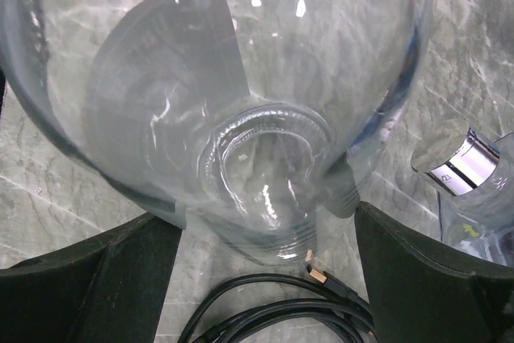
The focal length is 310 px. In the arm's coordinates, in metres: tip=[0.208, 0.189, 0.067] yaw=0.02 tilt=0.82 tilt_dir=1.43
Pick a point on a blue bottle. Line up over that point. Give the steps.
Blue bottle: at (503, 181)
Spot straight below the gripper: (256, 191)
Gap right in the picture ≈ 0.108 m
Gap up in the picture ≈ 0.014 m
Picture right, in the arm's axes = (cos(yaw), sin(yaw)) = (cos(0.02), sin(0.02)) = (1.000, 0.020)
Picture up, in the arm's axes = (-sin(yaw), cos(yaw)) = (-0.020, 1.000)
Move = gap right × picture right + gap up × picture up = 0.108 × (1.000, 0.020) + 0.014 × (-0.020, 1.000) = (0.108, 0.016) m
Target = tip + move = (0.208, 0.189) + (0.108, 0.016) = (0.316, 0.205) m
Distance to move = √(0.108² + 0.016²) = 0.109 m
Lined up before the move (within 0.02 m)? 0.109 ≥ 0.02, so no
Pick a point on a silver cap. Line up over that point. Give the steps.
Silver cap: at (455, 155)
Spot straight below the gripper: (256, 191)
Gap right in the picture ≈ 0.082 m
Gap up in the picture ≈ 0.026 m
Picture right, in the arm's axes = (cos(yaw), sin(yaw)) = (cos(0.02), sin(0.02)) = (1.000, 0.020)
Picture up, in the arm's axes = (-sin(yaw), cos(yaw)) = (-0.020, 1.000)
Move = gap right × picture right + gap up × picture up = 0.082 × (1.000, 0.020) + 0.026 × (-0.020, 1.000) = (0.081, 0.028) m
Target = tip + move = (0.208, 0.189) + (0.081, 0.028) = (0.289, 0.217) m
Distance to move = √(0.081² + 0.028²) = 0.086 m
Lined up before the move (within 0.02 m)? 0.086 ≥ 0.02, so no
